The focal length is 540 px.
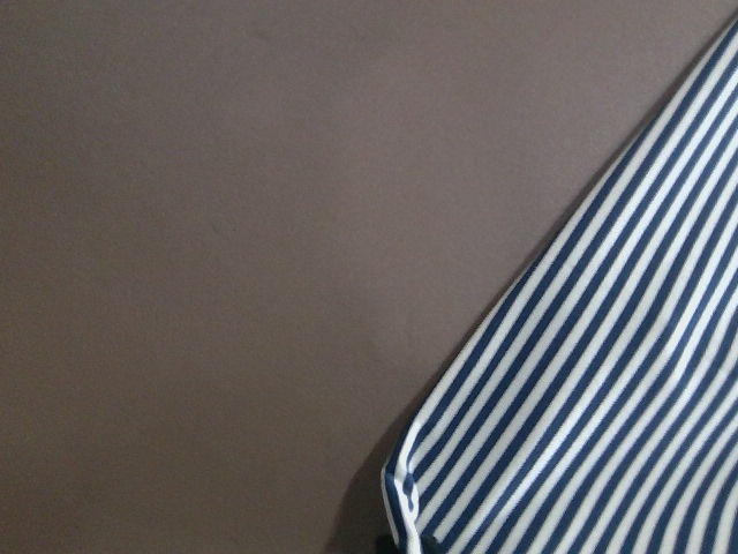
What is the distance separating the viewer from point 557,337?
6.76 inches

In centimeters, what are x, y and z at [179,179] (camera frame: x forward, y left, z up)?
(17.3, 6.1, 3.2)

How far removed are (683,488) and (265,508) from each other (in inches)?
5.06

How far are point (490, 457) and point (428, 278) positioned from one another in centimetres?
5.9

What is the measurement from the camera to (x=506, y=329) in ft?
0.564

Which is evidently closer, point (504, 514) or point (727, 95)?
point (504, 514)

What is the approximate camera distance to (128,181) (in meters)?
0.172

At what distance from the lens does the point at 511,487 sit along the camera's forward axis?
0.538 feet

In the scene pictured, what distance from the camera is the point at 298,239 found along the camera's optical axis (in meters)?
0.173

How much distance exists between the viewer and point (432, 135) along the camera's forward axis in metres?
0.180

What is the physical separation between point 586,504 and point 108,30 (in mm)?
216

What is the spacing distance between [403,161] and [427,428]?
0.285ft

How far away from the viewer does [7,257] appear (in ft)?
0.544

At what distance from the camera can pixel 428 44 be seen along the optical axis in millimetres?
184

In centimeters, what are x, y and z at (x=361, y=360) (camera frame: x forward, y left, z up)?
(16.9, 0.3, -2.5)

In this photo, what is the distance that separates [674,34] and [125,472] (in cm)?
23.5

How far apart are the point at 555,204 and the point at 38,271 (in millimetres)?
167

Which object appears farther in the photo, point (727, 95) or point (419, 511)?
point (727, 95)

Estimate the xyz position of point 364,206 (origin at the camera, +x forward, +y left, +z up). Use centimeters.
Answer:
(17.6, 0.2, 2.4)

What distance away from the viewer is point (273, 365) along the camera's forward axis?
0.167m
